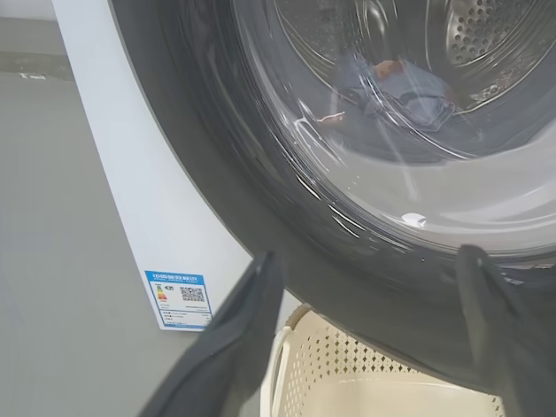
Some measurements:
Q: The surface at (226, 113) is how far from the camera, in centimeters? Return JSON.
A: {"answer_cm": 35.1}
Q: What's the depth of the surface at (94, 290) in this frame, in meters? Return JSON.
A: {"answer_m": 0.688}
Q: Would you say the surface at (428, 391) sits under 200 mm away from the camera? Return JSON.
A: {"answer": false}
